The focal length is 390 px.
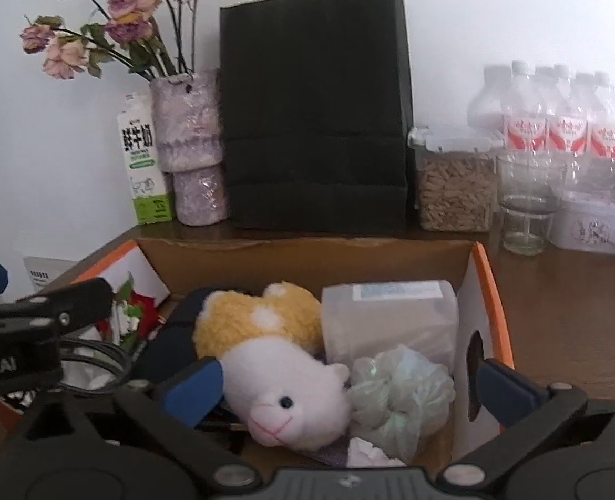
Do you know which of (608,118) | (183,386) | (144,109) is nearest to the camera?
(183,386)

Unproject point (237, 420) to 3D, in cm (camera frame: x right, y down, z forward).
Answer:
(-4.5, 10.4, 22.3)

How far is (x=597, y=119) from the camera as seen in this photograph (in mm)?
407

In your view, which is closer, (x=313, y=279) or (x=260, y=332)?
(x=260, y=332)

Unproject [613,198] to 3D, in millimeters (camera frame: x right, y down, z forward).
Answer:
(392, -73, 389)

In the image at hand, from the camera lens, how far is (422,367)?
0.642ft

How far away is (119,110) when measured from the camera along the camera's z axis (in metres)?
0.720

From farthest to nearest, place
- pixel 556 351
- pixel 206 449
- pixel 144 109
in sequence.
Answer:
pixel 144 109
pixel 556 351
pixel 206 449

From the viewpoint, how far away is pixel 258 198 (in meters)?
0.558

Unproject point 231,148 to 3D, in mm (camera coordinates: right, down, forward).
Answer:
(-112, -147, 547)

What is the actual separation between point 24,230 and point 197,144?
0.911m

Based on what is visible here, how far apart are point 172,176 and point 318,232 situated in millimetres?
296

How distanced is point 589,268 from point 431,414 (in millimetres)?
316

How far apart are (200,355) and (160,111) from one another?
447 millimetres

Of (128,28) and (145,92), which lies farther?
(145,92)

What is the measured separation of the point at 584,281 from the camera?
33.9cm

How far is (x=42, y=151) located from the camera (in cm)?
86.1

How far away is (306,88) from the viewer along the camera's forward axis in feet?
1.554

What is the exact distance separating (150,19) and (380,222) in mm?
426

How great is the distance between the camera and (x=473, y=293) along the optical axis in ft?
0.845

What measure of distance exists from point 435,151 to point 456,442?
347mm

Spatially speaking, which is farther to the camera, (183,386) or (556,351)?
(556,351)

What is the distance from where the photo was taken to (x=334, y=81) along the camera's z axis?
17.92 inches
